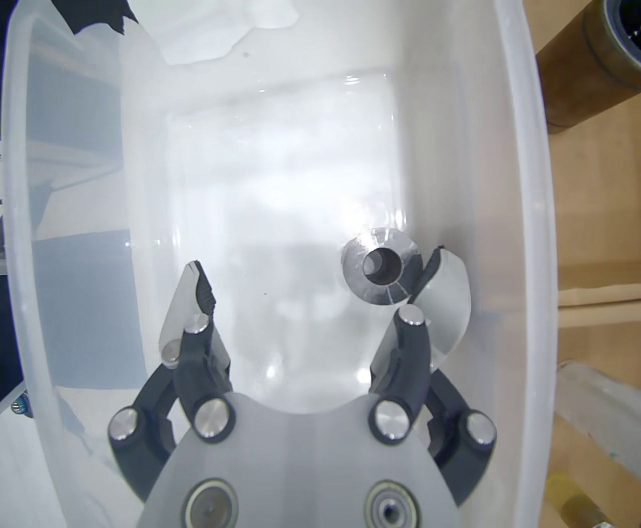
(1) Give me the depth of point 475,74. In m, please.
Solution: 0.082m
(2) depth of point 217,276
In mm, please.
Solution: 179mm
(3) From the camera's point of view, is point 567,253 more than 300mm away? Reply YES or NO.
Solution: NO
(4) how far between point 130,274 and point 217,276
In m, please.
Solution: 0.075m
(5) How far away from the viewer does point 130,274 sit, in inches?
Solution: 7.4in
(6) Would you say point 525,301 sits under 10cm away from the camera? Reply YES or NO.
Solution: YES
